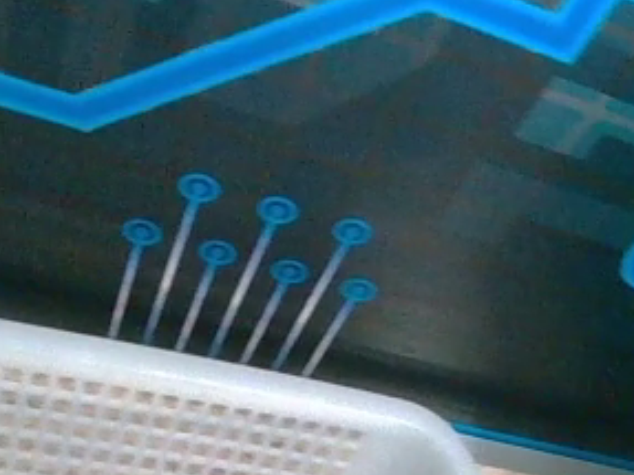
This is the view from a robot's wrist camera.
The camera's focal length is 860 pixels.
From where this photo was taken, how far away is the surface at (157,100)?
approx. 35.8 cm
From where this photo was taken, how far away is the surface at (599,398)?
approx. 50.9 cm
From where this photo was taken, how far away is the surface at (230,434)?
approx. 37.5 cm
